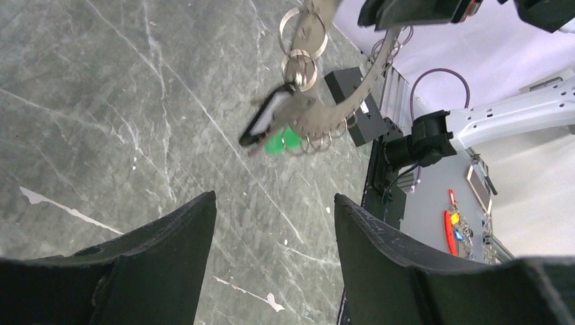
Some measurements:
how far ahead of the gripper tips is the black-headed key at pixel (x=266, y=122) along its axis ~3.3cm
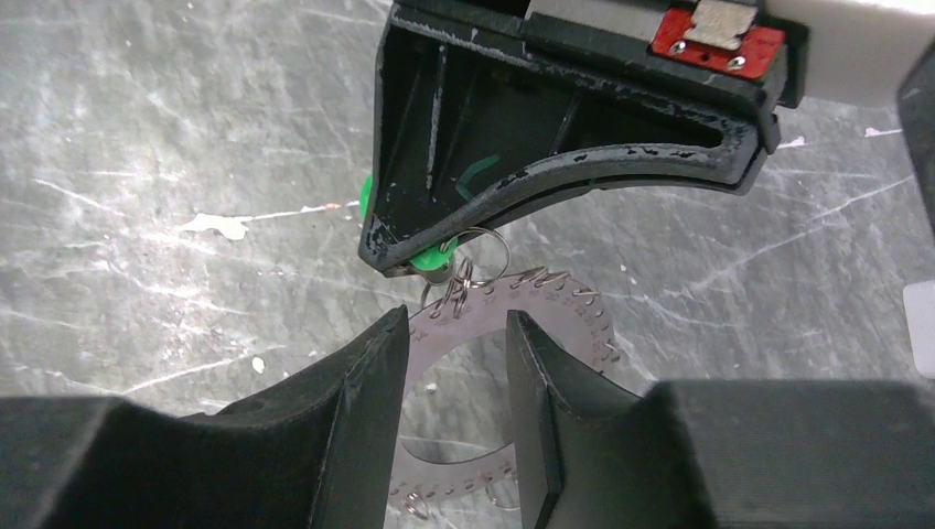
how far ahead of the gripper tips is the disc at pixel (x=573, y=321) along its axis ~3.5cm
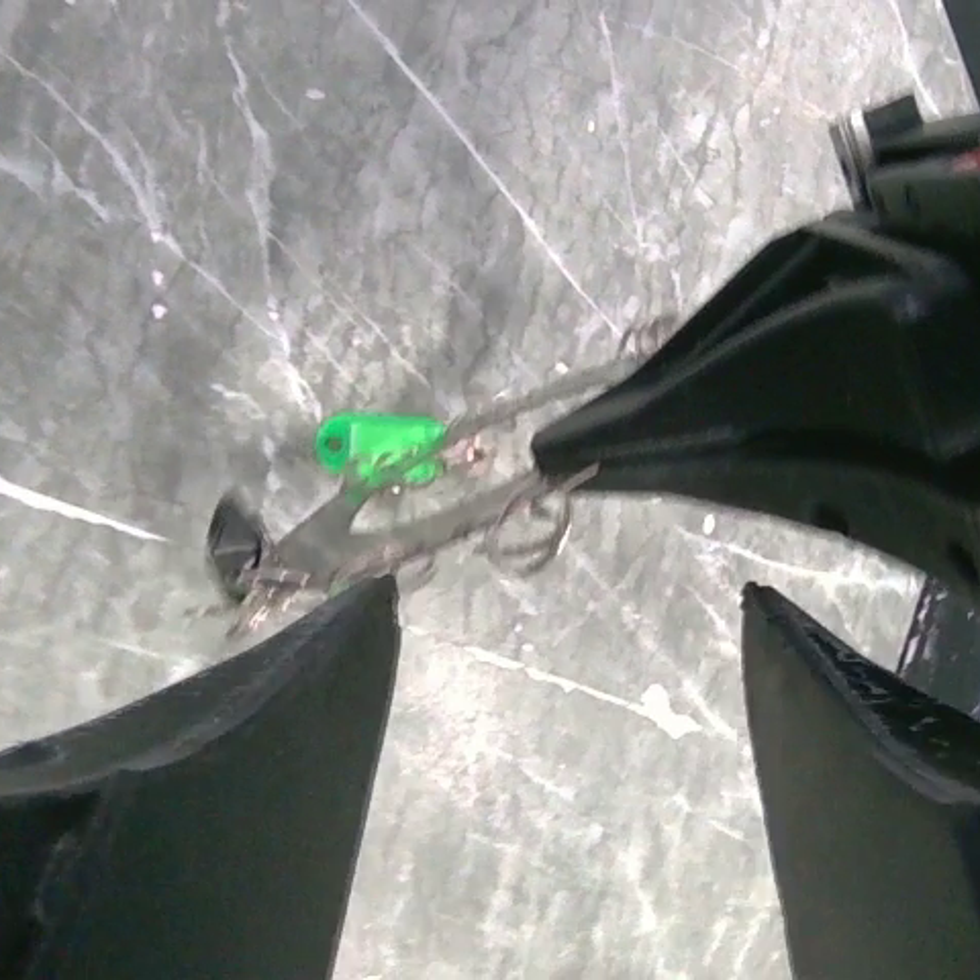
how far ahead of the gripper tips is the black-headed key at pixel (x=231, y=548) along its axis ~9.2cm
